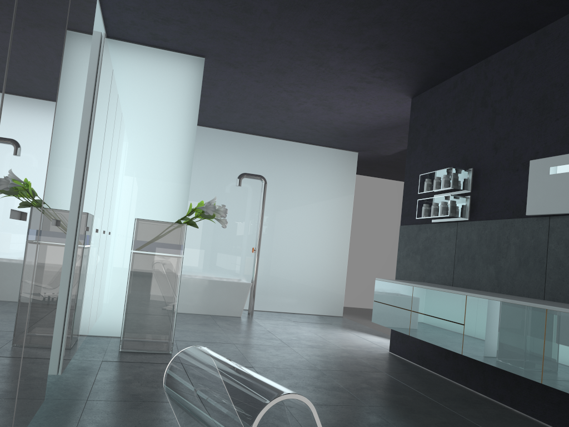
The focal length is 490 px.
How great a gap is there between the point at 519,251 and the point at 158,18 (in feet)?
15.3

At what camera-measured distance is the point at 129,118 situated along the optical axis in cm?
634

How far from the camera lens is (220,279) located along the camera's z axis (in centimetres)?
932

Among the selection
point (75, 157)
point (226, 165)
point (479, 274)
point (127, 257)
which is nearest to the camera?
point (75, 157)

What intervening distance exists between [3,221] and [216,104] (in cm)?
761

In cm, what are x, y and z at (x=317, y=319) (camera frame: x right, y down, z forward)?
(68, 196, 1011)

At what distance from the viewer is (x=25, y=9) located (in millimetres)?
1456

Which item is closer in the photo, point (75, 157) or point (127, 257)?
point (75, 157)

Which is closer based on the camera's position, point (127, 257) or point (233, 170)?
point (127, 257)

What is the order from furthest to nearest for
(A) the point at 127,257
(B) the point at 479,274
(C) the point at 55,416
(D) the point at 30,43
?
(A) the point at 127,257 → (B) the point at 479,274 → (C) the point at 55,416 → (D) the point at 30,43

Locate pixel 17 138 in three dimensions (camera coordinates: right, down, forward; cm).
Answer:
(-83, -27, 153)

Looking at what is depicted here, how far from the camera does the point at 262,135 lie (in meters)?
10.8

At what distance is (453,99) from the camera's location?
6349 mm

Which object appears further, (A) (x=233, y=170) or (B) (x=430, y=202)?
(A) (x=233, y=170)

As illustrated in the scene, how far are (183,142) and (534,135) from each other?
13.7 feet

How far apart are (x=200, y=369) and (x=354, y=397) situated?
10.7ft

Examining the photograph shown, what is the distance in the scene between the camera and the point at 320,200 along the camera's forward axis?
36.3 feet

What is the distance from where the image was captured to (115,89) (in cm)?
428

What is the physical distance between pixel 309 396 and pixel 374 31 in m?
3.87

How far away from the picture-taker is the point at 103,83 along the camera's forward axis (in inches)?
134

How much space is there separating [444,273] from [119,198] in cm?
419

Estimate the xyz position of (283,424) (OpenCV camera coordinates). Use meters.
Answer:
(0.00, 0.66, 1.62)

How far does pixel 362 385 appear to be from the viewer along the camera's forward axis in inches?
201
